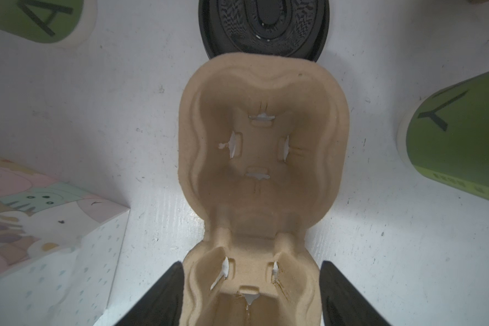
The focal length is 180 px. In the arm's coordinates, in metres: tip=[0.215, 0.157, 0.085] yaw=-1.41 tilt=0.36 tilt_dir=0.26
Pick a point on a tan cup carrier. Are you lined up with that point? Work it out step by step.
Tan cup carrier: at (262, 138)
Spot straight below the gripper: (245, 244)
Offset right in the picture ≈ 0.013 m
Offset up in the picture ≈ 0.065 m
Picture right, in the arm's axes = (cos(yaw), sin(yaw)) = (cos(-1.41), sin(-1.41)) = (0.160, -0.987)
Picture up, in the arm's axes = (-sin(yaw), cos(yaw)) = (0.987, 0.160)
Move = offset right * picture right + offset up * picture up = 0.013 * (0.160, -0.987) + 0.065 * (0.987, 0.160) = (0.066, -0.002) m
Goal = tip + move = (0.215, 0.157) + (0.066, -0.002) = (0.281, 0.155) m
Distance to move = sqrt(0.066^2 + (-0.002)^2) = 0.066 m
Lined up (within 0.02 m)? 0.066 >= 0.02, so no
